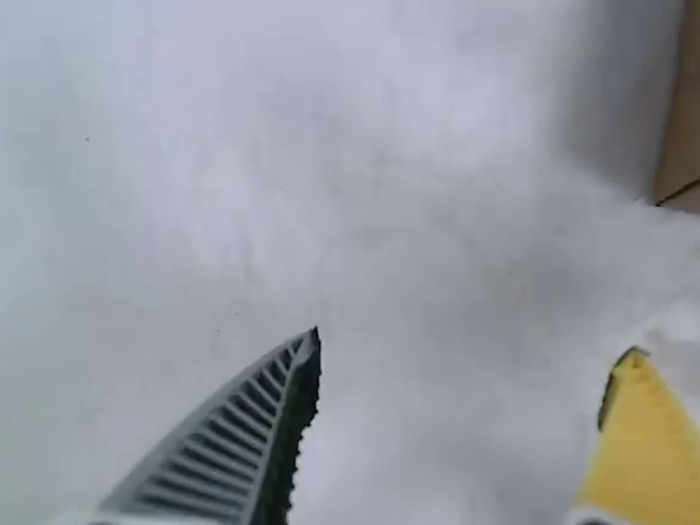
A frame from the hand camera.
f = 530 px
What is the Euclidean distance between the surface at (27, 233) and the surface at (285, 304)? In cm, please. Roughly 10.7 centimeters.
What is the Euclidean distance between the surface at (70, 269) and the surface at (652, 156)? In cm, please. Roughly 21.8 centimeters.
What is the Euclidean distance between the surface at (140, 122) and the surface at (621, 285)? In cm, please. Roughly 19.0 centimeters.
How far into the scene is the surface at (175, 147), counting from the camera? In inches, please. Its depth is about 8.3 inches.
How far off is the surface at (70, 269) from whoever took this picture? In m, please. Roughly 0.208 meters.
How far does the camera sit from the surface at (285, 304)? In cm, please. 19.4 centimeters.
